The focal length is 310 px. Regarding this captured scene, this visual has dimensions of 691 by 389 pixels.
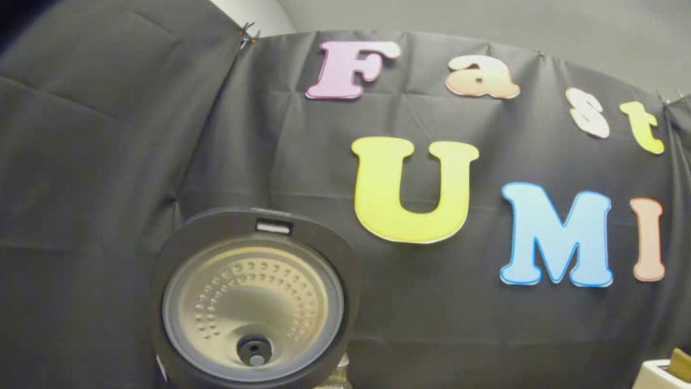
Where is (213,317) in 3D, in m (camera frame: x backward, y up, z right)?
(-0.314, -0.157, -0.165)

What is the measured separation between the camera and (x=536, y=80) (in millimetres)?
870

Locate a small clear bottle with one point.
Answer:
(339, 382)

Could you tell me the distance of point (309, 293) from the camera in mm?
361

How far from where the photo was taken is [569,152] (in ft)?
2.555

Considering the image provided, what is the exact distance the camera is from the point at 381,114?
0.967 meters

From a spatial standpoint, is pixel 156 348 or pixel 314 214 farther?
pixel 314 214

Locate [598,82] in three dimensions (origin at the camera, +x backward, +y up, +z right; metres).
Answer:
(-0.813, 0.586, 0.940)

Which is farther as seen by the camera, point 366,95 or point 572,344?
point 366,95

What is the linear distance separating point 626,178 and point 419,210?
0.758 m

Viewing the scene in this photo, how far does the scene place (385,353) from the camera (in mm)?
705

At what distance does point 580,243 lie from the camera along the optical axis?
0.687 m

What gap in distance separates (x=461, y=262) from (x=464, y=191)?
0.755ft

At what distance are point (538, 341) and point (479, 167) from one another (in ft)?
1.986

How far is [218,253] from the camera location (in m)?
0.305

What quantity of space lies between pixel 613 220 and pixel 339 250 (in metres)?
0.906

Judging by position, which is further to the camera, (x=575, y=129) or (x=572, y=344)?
(x=575, y=129)

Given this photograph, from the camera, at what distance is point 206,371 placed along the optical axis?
0.965 ft
